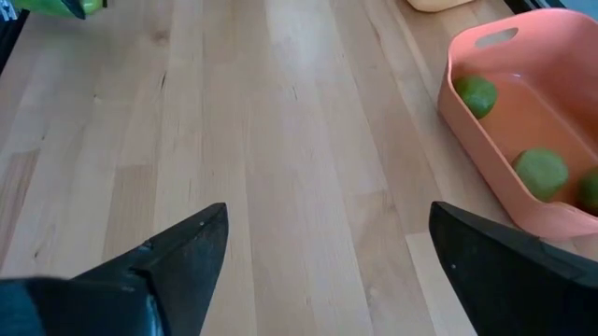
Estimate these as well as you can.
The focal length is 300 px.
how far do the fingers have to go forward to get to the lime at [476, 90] Looking down the gripper's axis, the fingertips are behind the lime at [476, 90] by 20.0 cm.
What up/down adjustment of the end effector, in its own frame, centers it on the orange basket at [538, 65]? The TCP, moving up or down in gripper coordinates to center on the orange basket at [538, 65], needs to go 4.5 cm up.
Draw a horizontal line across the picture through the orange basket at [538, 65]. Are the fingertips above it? Nope.
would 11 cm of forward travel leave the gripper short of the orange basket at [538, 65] yep
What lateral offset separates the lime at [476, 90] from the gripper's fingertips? Lining my fingers up with the lime at [476, 90] takes a sideways move of 16.0 cm to the right.
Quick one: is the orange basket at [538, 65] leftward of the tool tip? nope
